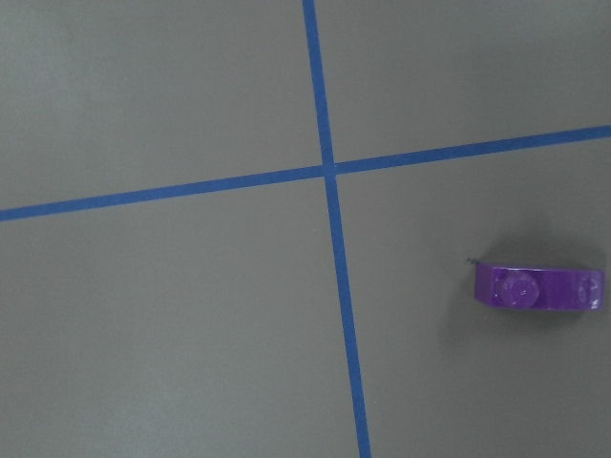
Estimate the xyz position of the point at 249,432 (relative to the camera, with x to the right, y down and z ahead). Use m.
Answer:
(-0.049, 0.175, 0.387)

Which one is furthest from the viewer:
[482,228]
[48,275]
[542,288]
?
[48,275]

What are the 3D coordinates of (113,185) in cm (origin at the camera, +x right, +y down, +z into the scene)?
(-16.9, -4.0, 39.0)

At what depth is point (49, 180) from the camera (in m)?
0.393

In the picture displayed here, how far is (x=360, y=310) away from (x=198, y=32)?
0.904 ft

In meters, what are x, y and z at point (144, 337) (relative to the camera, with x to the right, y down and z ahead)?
(-0.142, 0.093, 0.391)

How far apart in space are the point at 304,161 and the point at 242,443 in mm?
250

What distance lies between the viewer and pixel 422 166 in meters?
0.371

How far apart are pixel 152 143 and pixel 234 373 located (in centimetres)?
21.3

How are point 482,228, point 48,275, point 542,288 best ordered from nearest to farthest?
point 542,288
point 482,228
point 48,275

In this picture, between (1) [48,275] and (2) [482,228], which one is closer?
(2) [482,228]

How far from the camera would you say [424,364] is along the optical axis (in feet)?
1.232

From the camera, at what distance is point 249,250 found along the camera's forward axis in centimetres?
38.3

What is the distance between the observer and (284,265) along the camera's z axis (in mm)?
381

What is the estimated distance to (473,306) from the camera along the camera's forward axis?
372 millimetres

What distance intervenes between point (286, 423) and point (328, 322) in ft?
0.314

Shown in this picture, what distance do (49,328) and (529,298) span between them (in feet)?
1.308

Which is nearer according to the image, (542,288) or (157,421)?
(542,288)

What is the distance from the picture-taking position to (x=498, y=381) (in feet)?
1.219

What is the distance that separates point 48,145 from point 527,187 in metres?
0.414

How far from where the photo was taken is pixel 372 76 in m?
0.372

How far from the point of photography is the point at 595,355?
0.366 metres

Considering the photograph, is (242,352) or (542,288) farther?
(242,352)
